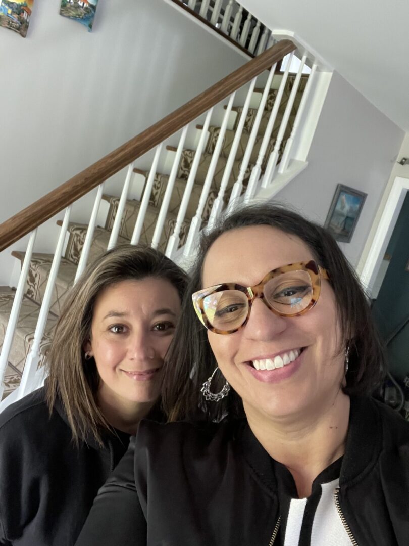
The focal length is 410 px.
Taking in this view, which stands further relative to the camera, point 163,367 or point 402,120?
point 402,120

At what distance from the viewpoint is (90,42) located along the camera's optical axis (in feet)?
9.52

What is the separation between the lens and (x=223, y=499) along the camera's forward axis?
0.77 meters

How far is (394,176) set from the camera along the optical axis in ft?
11.2

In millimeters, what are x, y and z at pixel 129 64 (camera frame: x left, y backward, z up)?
(569, -3143, 1580)

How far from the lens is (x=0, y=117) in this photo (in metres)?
2.66

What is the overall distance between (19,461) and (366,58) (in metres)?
2.40

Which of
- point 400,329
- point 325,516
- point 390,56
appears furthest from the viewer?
point 400,329

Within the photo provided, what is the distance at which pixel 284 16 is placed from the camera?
2.09 metres

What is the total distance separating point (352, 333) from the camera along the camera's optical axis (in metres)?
0.86

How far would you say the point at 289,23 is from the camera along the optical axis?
2.16 metres

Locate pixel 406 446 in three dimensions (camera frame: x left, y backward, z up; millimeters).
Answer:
(-391, -801, -335)

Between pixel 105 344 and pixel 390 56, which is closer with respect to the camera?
pixel 105 344

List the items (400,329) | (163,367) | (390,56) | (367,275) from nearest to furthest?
(163,367), (390,56), (367,275), (400,329)

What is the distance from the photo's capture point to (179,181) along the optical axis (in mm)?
3074

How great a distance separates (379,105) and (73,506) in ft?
9.98

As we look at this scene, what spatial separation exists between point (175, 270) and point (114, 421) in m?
0.46

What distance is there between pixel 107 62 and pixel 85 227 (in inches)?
48.1

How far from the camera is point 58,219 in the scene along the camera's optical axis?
312 cm

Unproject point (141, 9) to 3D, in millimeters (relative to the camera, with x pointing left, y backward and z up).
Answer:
(470, -3074, 1953)

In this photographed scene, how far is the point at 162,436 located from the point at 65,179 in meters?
2.62

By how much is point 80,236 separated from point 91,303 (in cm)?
186

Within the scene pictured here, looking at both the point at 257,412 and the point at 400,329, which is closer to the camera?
the point at 257,412
